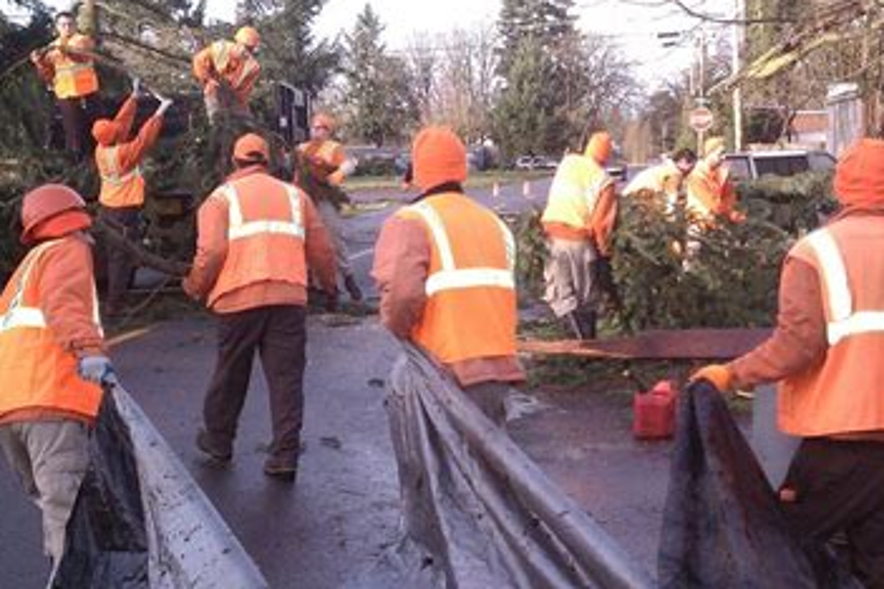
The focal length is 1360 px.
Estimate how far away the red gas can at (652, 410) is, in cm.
853.9
